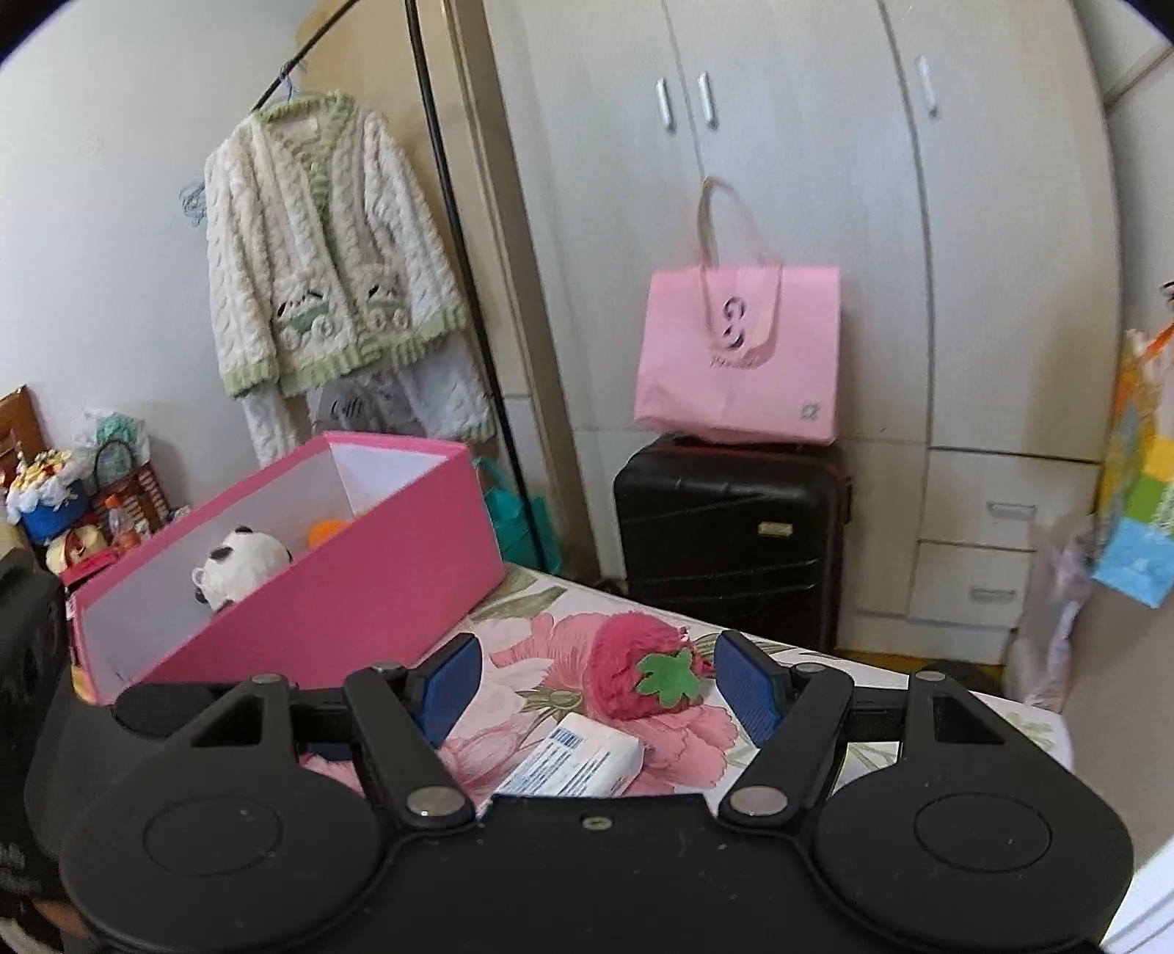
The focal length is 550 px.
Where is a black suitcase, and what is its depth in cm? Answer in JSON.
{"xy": [731, 538], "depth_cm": 79.1}
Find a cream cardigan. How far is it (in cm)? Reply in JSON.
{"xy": [328, 266], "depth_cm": 92.3}
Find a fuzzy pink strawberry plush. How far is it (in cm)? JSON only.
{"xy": [642, 664], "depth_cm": 25.1}
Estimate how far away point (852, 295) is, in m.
0.736
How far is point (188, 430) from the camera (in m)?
1.250
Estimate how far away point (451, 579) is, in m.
0.359
